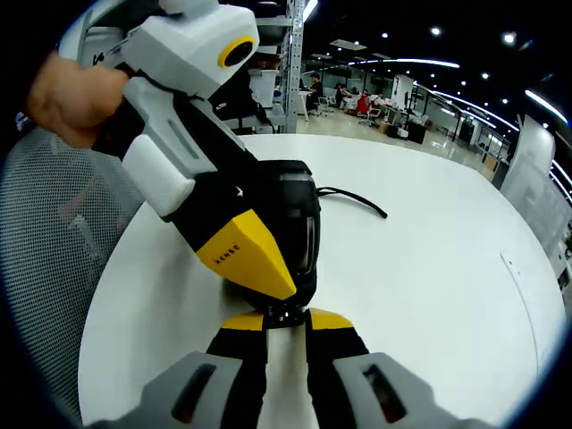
For this image, determine the depth of the tape measure seen at [290, 224]. A rough figure will do. Tell me briefly.
Close to 10 cm.

From the camera's point of view, which is nearer: the point at [375, 324] or the point at [424, 244]? Tell me briefly.
The point at [375, 324] is the nearer one.

Which lies at a shorter distance from the camera: the point at [366, 232] or the point at [278, 252]? Tell me briefly.
Going with the point at [278, 252].

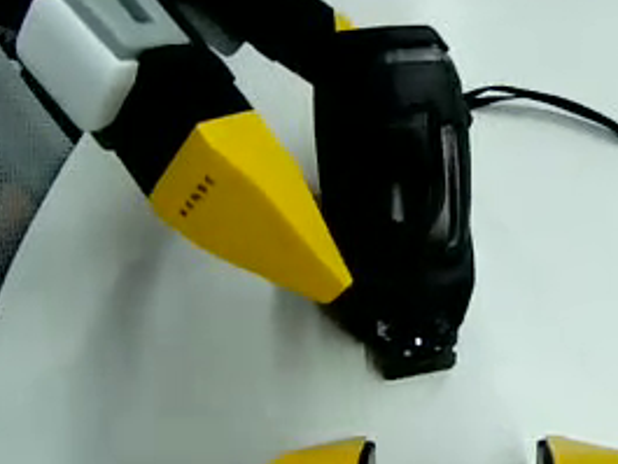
For this image, determine the depth of the point at [173, 327]. A rough figure will do. Tell me briefly.
Close to 18 cm.

From the camera's point of view, which is nearer: the point at [183, 157] or the tape measure seen at [406, 194]? Tell me briefly.
The point at [183, 157] is the nearer one.

Which lies at a shorter distance from the camera: the point at [124, 292] or the point at [574, 287]? Tell me briefly.
Going with the point at [574, 287].

